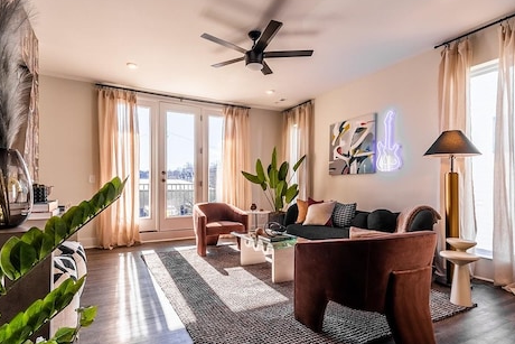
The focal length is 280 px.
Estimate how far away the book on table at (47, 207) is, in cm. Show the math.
Edge pixels: (31, 213), (59, 209)
Physical span ≈ 18.9 cm
Span in the image = sqrt((59 - 31)^2 + (213 - 209)^2) = 28 px
Depth = focal length * physical span / span in the image = 280 * 18.9 / 28 = 189.0 cm
